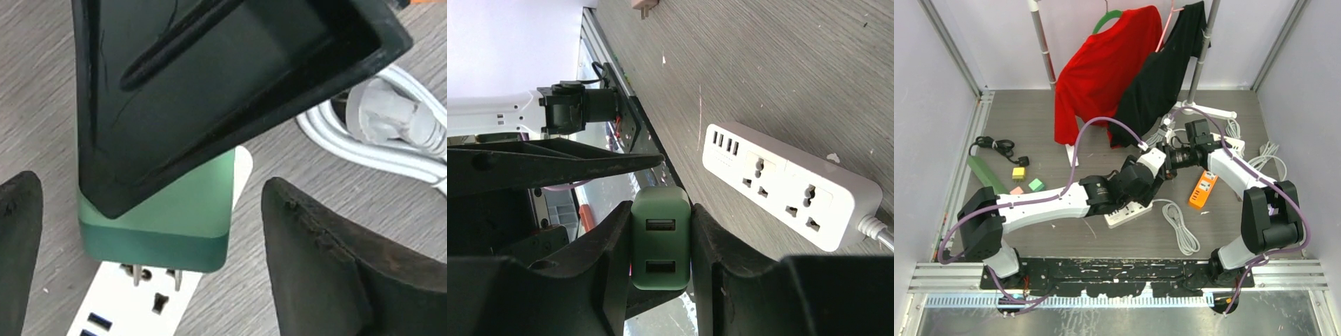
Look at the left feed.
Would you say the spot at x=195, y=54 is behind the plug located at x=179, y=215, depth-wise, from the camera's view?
nope
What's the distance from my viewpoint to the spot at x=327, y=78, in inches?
4 inches
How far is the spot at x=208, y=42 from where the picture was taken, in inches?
4 inches
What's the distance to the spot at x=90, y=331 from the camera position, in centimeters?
26 centimeters
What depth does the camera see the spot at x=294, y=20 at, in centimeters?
9 centimeters
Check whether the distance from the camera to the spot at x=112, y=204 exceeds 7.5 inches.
nope
